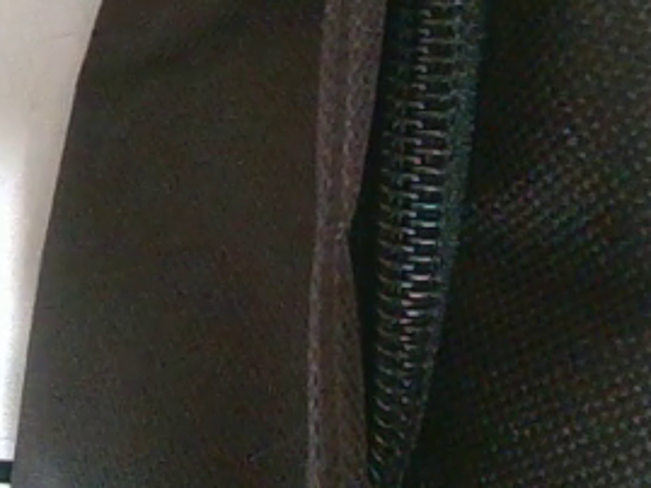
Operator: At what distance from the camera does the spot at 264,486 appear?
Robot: 13.3cm
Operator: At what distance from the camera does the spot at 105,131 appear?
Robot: 15.5cm
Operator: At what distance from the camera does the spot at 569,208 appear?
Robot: 10.5cm
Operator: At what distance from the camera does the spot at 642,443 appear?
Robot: 9.9cm
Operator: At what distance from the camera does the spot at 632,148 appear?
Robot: 10.2cm
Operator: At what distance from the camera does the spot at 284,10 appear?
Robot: 14.3cm
